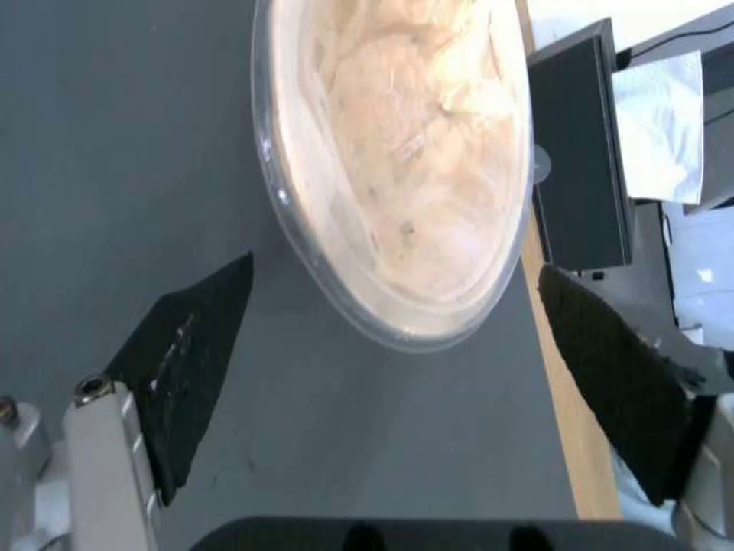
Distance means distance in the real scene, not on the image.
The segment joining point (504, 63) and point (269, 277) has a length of 17.0 cm.
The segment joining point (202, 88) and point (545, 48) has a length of 40.7 cm.
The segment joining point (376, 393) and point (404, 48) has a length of 14.6 cm.
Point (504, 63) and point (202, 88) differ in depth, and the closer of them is point (202, 88).
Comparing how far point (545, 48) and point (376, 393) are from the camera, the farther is point (545, 48).
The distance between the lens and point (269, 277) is 16.7 cm.
